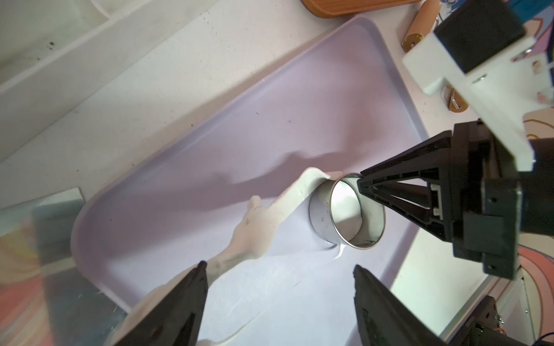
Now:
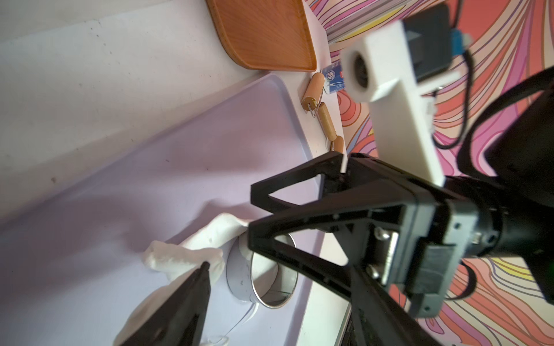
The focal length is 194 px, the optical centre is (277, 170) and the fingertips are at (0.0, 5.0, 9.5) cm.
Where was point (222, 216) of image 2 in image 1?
[308, 170]
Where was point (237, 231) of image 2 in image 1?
[318, 182]
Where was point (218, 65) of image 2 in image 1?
[298, 22]
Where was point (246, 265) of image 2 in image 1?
[326, 210]
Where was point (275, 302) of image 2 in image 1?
[361, 244]
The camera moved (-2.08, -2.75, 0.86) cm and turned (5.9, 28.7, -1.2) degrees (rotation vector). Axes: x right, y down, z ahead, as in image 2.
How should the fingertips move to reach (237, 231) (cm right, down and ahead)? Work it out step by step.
In image 1: (318, 182)
Lens distortion: small, but non-square pixels can throw off triangulation
Depth by eye ≈ 18.5 cm
Right of the camera ≈ -3.8 cm
Down from the camera ≈ 5.4 cm
Offset = (right, down, depth) − fingertips = (-3.8, 5.4, 18.5) − (0.0, 5.0, 9.5) = (-3.8, 0.4, 9.0) cm
Between the fingers? no
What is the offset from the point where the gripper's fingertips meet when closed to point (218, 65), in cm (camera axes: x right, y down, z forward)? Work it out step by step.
In image 1: (298, 22)
Lens distortion: small, but non-square pixels can throw off triangulation
Depth by eye ≈ 20.6 cm
Right of the camera ≈ -6.2 cm
Down from the camera ≈ -10.5 cm
Offset = (right, down, depth) − fingertips = (-6.2, -10.5, 20.6) − (0.0, 5.0, 9.5) = (-6.2, -15.5, 11.1) cm
Between the fingers? no
